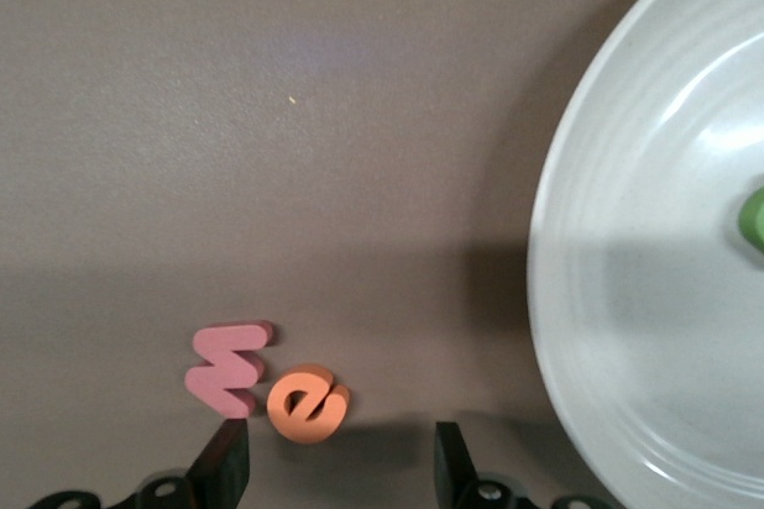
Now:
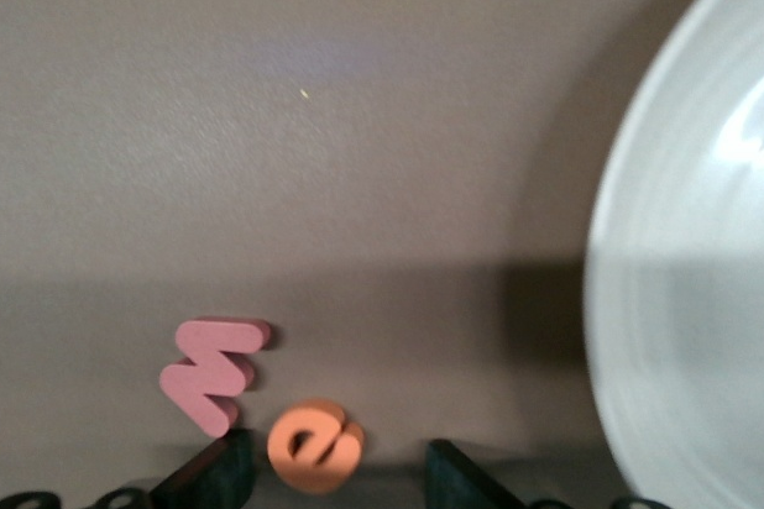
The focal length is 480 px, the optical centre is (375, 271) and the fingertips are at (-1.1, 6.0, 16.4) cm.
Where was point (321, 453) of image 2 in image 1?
[312, 409]
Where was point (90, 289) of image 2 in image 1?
[109, 273]
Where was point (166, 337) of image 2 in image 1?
[182, 335]
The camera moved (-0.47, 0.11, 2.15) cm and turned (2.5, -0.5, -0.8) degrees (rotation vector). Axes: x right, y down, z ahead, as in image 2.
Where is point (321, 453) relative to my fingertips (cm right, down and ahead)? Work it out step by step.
Same point in image 1: (312, 409)
Lens distortion: small
Corrected for the turn = (312, 409) rotated by (-2.5, 0.5, 0.8) degrees = (313, 431)
Parallax in y = 431 - 453 = -22 px
Pixels from centre = 431 - 271 = 160 px
Depth = (focal length × move down - pixels from centre × move ahead) / parallax = (480 × 0.11 - 160 × 2.15) / (-22) = (52.8 - 344) / (-22) = -291.2 / (-22) = 13.2 cm
Right of the camera = (x - centre x) × depth / focal length = (321 - 375) × 13.2 / 480 = -1.5 cm
Down from the camera = (y - centre y) × depth / focal length = (453 - 271) × 13.2 / 480 = 5.0 cm
Offset = (right, down, depth) - fingertips = (-1.5, 5.0, 13.2) - (-1.1, 6.0, 16.4) = (-0.4, -1.0, -3.2) cm
If I closed now, would that point be between the fingertips? maybe
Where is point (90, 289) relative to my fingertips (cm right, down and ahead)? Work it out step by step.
Same point in image 1: (109, 273)
Lens distortion: small
Corrected for the turn = (109, 273) rotated by (-2.5, 0.5, 0.8) degrees = (114, 290)
Parallax in x = 114 - 90 = 24 px
Pixels from centre = 114 - 375 = -261 px
Depth = (focal length × move right - pixels from centre × move ahead) / parallax = (480 × (-0.47) - (-261) × 2.15) / 24 = (-225.6 - (-561.15)) / 24 = 335.55 / 24 = 14.0 cm
Right of the camera = (x - centre x) × depth / focal length = (90 - 375) × 14.0 / 480 = -8.3 cm
Down from the camera = (y - centre y) × depth / focal length = (289 - 271) × 14.0 / 480 = 0.5 cm
Offset = (right, down, depth) - fingertips = (-8.3, 0.5, 14.0) - (-1.1, 6.0, 16.4) = (-7.2, -5.5, -2.4) cm
If I closed now, would that point be between the fingertips? no
